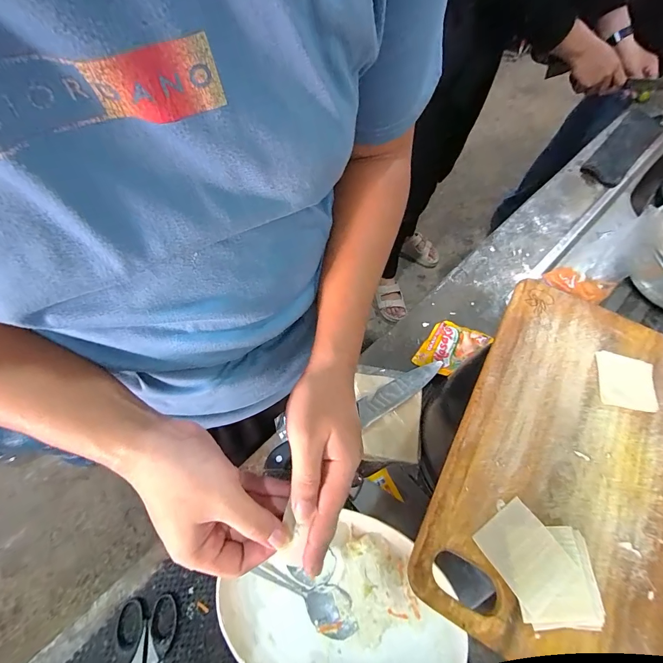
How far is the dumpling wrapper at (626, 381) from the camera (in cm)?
31.0
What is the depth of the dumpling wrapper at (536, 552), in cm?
24.5
